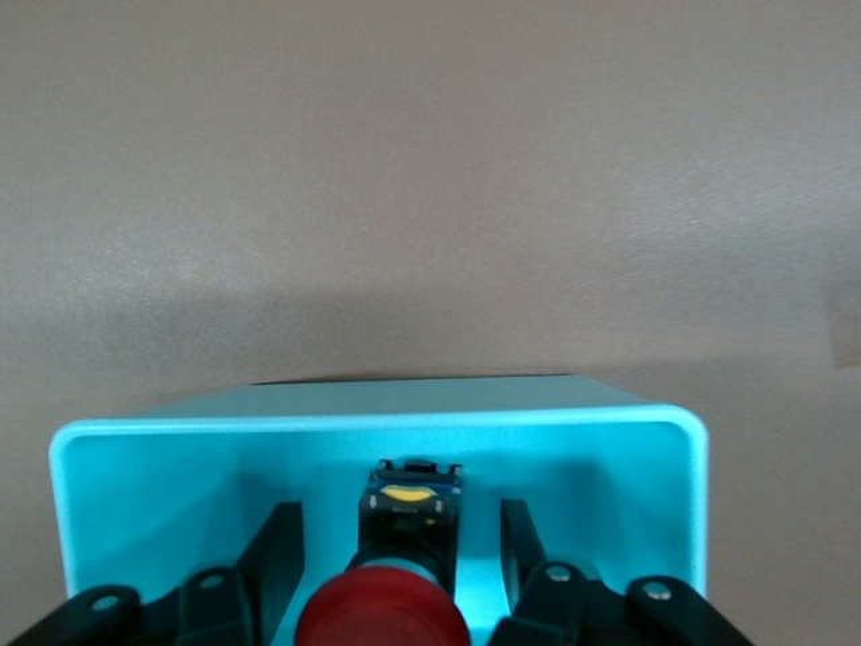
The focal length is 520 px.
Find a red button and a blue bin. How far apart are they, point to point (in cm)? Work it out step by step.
Red button: at (384, 622), depth ≈ 10.4 cm
Blue bin: at (163, 464), depth ≈ 14.9 cm
Offset across the image ≈ 7.1 cm
Depth offset = 14.9 - 10.4 = 4.5 cm
Total distance = √(offset across the image² + depth offset²) = √(7.1² + 4.5²) = 8.4 cm
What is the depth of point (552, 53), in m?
0.17
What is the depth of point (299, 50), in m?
0.17
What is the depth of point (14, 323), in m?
0.19
